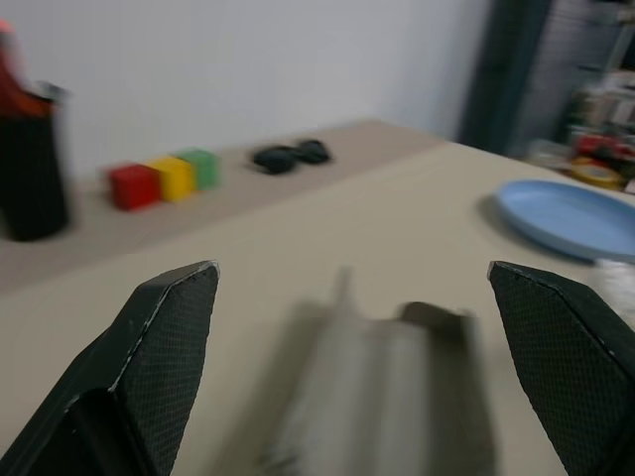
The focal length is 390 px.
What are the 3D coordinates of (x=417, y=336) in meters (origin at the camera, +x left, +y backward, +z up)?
(-0.074, -0.289, -0.071)

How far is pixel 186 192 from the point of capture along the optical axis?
469 mm

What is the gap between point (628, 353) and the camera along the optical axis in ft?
0.20

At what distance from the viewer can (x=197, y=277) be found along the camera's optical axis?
0.09 m

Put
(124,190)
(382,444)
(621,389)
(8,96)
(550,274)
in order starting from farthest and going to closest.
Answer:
(124,190)
(8,96)
(382,444)
(550,274)
(621,389)

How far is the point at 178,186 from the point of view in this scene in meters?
0.46

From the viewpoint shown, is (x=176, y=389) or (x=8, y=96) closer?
(x=176, y=389)

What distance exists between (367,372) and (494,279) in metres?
0.18

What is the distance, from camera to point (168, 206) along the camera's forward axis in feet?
1.45

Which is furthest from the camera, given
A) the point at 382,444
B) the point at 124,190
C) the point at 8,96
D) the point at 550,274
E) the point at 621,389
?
the point at 124,190

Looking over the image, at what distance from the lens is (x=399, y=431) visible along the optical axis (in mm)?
221

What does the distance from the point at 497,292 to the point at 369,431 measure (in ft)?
0.51

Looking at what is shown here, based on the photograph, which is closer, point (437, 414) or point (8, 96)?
point (437, 414)

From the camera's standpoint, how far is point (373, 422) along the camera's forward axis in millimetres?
225

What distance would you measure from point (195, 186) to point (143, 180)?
67 mm

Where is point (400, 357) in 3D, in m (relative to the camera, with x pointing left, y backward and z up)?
(-0.058, -0.272, -0.081)

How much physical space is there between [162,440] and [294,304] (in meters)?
0.24

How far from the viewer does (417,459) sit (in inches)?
8.17

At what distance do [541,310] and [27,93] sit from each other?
1.307 ft

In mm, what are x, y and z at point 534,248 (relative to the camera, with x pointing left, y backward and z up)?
(-240, -427, -7)

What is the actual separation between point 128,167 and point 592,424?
0.46 meters

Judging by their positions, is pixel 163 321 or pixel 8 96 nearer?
pixel 163 321

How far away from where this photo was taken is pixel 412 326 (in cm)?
29.6
